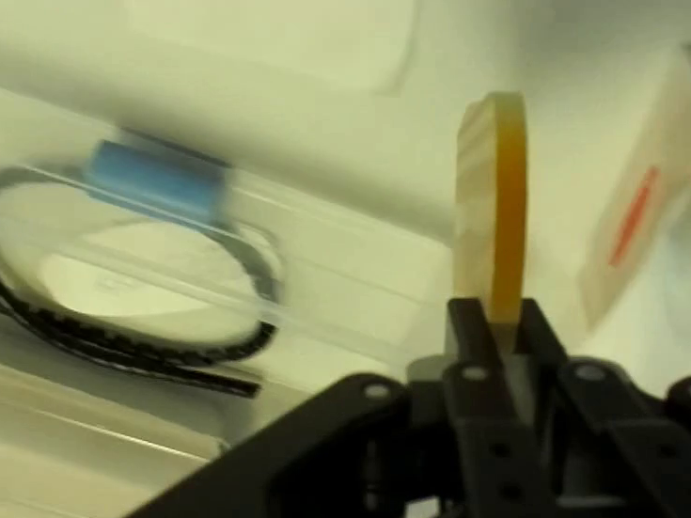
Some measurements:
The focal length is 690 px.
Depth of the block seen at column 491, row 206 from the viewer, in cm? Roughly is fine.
Estimated at 15 cm.
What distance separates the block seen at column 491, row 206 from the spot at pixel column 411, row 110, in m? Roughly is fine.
Approximately 0.18 m.
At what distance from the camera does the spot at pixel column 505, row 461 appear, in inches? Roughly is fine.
It's about 4 in away.
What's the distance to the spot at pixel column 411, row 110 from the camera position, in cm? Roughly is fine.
33 cm.
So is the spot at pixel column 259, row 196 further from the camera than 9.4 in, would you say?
Yes
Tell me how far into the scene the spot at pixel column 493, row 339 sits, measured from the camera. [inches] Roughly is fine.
About 6 in from the camera.
